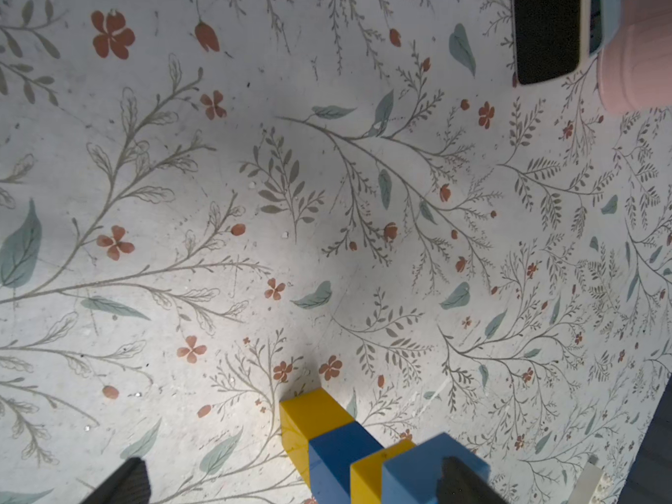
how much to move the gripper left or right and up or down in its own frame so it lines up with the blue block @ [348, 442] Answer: 3.0 centimeters to the right, then 5.8 centimeters down
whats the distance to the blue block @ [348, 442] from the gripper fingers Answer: 8.7 centimeters
